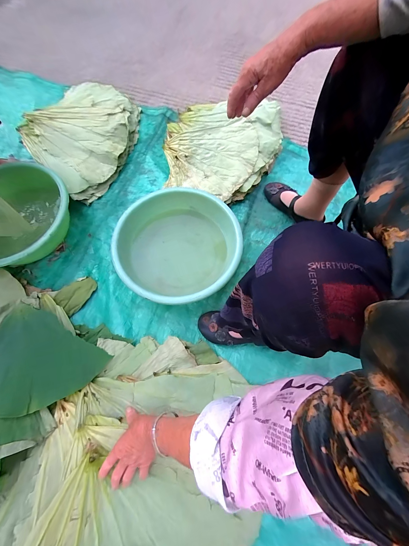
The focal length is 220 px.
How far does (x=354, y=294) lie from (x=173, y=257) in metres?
0.53

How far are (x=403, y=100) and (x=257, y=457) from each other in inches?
14.98

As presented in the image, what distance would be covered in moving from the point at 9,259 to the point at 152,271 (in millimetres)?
359

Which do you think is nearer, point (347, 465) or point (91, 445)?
point (347, 465)

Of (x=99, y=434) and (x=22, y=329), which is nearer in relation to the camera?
(x=99, y=434)

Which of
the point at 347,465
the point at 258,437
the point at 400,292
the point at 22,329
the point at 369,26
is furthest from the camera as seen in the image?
the point at 22,329

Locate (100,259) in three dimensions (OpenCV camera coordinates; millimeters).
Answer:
(-317, -42, 667)

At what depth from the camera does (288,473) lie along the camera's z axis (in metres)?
0.17

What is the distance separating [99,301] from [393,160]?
0.66m

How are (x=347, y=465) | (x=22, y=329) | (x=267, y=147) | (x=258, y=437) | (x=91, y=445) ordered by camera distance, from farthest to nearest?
(x=267, y=147), (x=22, y=329), (x=91, y=445), (x=258, y=437), (x=347, y=465)

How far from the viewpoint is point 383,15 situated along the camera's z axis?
0.943 ft

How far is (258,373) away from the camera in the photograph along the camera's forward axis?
0.56 meters

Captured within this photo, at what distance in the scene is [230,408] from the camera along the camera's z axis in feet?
0.91

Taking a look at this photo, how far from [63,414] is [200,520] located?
34.6 centimetres

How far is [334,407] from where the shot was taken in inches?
6.04

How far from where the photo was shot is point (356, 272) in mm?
171

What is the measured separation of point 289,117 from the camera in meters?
0.93

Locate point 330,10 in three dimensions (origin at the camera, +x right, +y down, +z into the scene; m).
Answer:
(0.172, -0.357, 0.299)

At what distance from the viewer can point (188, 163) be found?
2.470ft

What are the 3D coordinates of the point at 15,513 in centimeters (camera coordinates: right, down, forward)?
(-32.9, 41.9, 38.3)

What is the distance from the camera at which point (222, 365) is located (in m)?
0.54

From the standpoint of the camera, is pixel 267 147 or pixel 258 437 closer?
pixel 258 437

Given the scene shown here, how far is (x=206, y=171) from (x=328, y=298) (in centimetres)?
69.2
